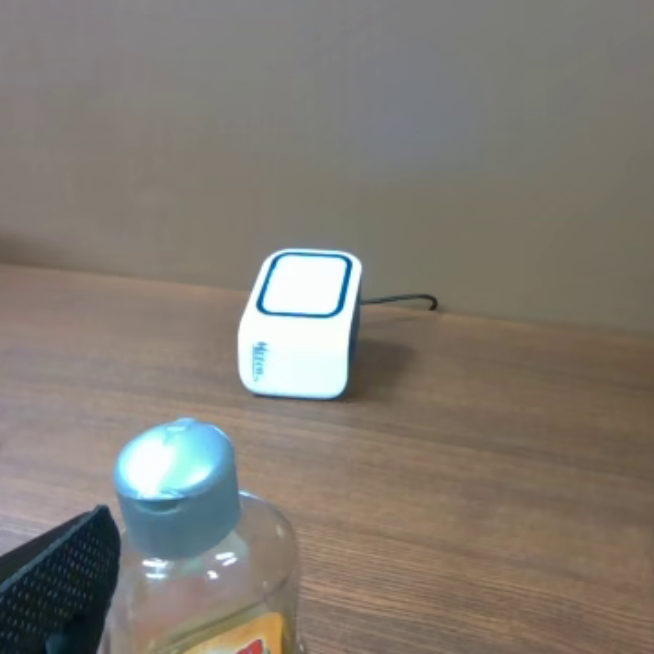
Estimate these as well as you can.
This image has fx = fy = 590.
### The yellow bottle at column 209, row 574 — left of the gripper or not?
Yes.

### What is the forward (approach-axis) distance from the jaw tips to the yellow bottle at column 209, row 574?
4.7 cm along the approach axis.

